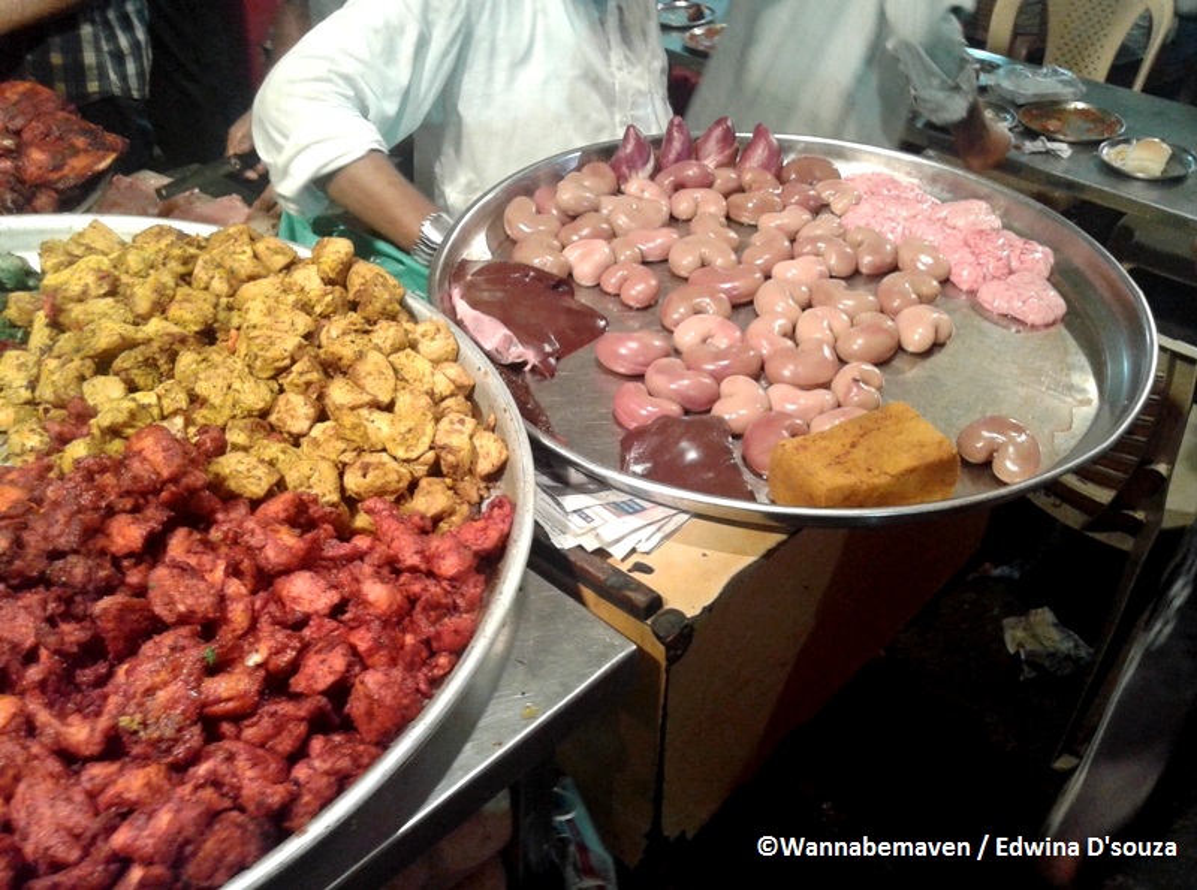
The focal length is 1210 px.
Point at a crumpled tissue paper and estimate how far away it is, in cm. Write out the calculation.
Position in the image: (1045, 643)
Edge pixels: (1001, 624), (1087, 663)
Span in pixels = √((1087 − 1001)² + (663 − 624)²) = 94 px
Actual span ≈ 10.9 cm
Depth = focal length × actual span ÷ span in pixels = 1210 × 10.9 ÷ 94 = 140.3 cm
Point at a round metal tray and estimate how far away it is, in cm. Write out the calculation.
Position in the image: (944, 386)
Edge pixels: (430, 290), (1154, 362)
Span in pixels = √((1154 − 430)² + (362 − 290)²) = 728 px
Actual span ≈ 64.9 cm
Depth = focal length × actual span ÷ span in pixels = 1210 × 64.9 ÷ 728 = 107.9 cm
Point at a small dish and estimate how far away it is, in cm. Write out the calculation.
Position in the image: (1072, 121)
Edge pixels: (1019, 115), (1125, 127)
Span in pixels = √((1125 − 1019)² + (127 − 115)²) = 107 px
Actual span ≈ 17.5 cm
Depth = focal length × actual span ÷ span in pixels = 1210 × 17.5 ÷ 107 = 197.9 cm
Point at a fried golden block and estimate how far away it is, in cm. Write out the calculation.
Position in the image: (867, 462)
Edge pixels: (769, 474), (955, 452)
Span in pixels = √((955 − 769)² + (474 − 452)²) = 187 px
Actual span ≈ 13.9 cm
Depth = focal length × actual span ÷ span in pixels = 1210 × 13.9 ÷ 187 = 89.9 cm
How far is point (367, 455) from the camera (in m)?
0.832
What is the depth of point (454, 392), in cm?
88.4
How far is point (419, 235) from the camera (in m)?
1.134
